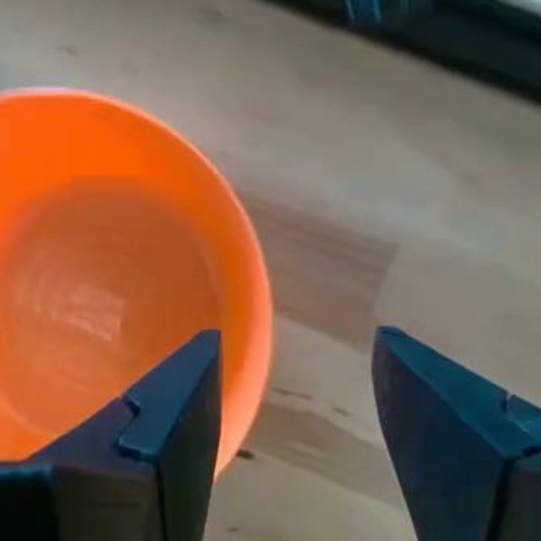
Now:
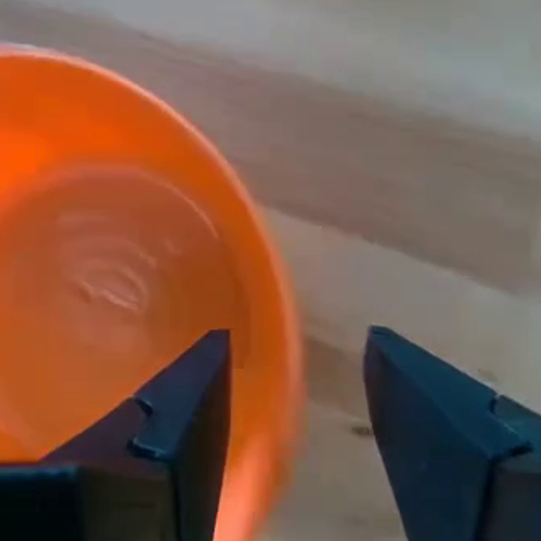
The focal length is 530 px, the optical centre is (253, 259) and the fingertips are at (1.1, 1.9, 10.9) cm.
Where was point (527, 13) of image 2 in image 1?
[369, 149]
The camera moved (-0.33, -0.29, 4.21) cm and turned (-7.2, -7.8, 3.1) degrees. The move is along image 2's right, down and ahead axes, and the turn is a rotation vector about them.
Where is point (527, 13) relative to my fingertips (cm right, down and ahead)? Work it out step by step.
In image 1: (369, 149)
Lens distortion: small
Without the rotation = (369, 149) rotated by (7.2, 7.8, -3.1) degrees = (445, 62)
Parallax in x = 445 − 527 = -82 px
Pixels from centre = 445 − 253 = 192 px
Depth = (focal length × move right − pixels from centre × move ahead) ÷ parallax = (530 × (-0.33) − 192 × 4.21) ÷ (-82) = (-174.9 − 808.32) ÷ (-82) = -983.22 ÷ (-82) = 12.0 cm
Right of the camera = (x − centre x) × depth ÷ focal length = (527 − 253) × 12.0 ÷ 530 = 6.2 cm
Down from the camera = (y − centre y) × depth ÷ focal length = (13 − 259) × 12.0 ÷ 530 = -5.6 cm
Offset = (right, down, depth) − fingertips = (6.2, -5.6, 12.0) − (1.1, 1.9, 10.9) = (5.1, -7.5, 1.1) cm
Between the fingers? no
